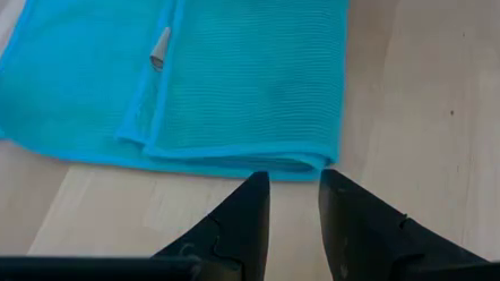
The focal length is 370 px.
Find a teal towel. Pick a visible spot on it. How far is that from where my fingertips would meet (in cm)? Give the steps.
Where the fingertips would meet: at (295, 190), depth ~ 11.0 cm
Teal towel: at (231, 115), depth ~ 18.8 cm
Ahead = object depth - fingertip depth = 18.8 - 11.0 = 7.8 cm
Right of the fingertips ~ -2.5 cm
Down from the fingertips ~ -2.5 cm
Total distance = sqrt(ahead**2 + right**2 + down**2) = sqrt(7.8**2 + (-2.5)**2 + (-2.5)**2) = 8.6 cm
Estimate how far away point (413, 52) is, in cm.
20.0
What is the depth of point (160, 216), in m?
0.175
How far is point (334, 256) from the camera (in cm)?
8.9
